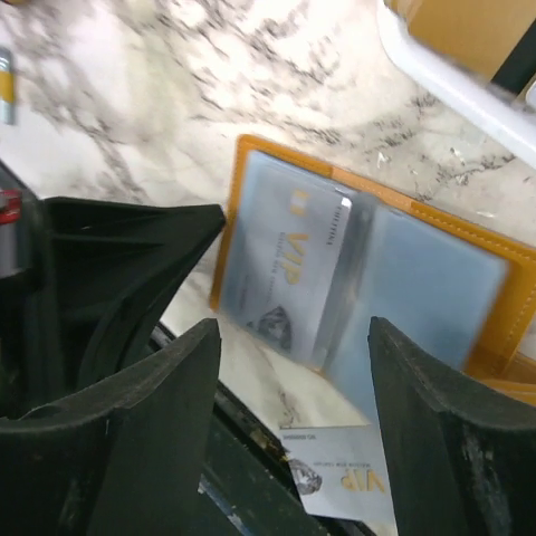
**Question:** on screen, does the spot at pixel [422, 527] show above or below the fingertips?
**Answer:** Below

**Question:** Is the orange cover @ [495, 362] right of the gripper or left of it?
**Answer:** Right

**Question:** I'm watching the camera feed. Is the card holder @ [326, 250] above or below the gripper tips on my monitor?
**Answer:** Above

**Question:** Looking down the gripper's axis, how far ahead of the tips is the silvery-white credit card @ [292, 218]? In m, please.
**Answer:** Approx. 0.071 metres

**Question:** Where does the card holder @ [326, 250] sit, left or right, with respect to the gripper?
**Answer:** Right

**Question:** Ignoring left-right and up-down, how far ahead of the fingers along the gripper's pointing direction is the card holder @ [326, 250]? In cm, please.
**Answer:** Approx. 5.3 centimetres

